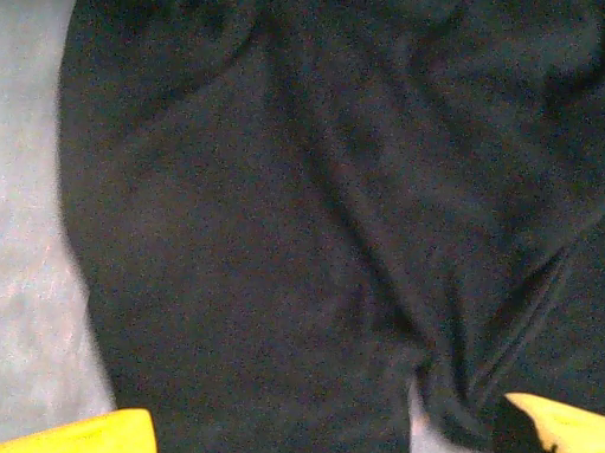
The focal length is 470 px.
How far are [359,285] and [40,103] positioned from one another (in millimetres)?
226

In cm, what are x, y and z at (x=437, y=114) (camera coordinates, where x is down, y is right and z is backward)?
(-8.5, 10.2, -35.3)

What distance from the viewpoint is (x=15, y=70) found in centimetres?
26.6

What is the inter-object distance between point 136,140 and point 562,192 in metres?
0.338

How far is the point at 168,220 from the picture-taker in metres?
0.289

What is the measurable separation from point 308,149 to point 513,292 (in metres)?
0.204

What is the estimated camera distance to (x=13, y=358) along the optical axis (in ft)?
0.852

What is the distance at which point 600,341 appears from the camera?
1.329 feet

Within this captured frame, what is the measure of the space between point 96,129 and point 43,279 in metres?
0.092

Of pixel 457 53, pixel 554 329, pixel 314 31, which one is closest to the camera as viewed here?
pixel 314 31

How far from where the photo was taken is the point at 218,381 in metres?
0.294

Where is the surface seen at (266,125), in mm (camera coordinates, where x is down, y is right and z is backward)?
(-66, -23, -310)

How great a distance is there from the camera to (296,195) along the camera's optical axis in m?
0.314

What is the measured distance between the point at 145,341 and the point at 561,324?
0.338 metres

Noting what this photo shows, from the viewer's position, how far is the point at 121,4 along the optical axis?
28.2cm

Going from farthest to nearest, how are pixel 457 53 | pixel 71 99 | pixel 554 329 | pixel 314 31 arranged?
pixel 554 329 > pixel 457 53 > pixel 314 31 > pixel 71 99

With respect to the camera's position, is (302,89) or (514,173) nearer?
(302,89)

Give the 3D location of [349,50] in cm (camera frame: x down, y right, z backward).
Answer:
(-12.3, 3.3, -33.0)

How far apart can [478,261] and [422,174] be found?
8.4cm

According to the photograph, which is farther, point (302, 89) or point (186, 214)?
point (302, 89)

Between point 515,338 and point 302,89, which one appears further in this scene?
point 515,338

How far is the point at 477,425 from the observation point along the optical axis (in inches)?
14.02

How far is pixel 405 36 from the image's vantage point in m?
0.342
